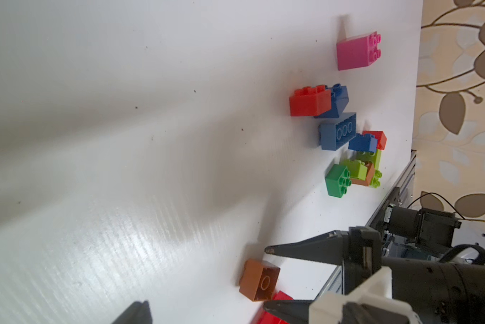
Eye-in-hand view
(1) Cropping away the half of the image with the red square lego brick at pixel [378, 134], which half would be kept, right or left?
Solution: left
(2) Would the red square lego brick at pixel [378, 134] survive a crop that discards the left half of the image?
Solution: yes
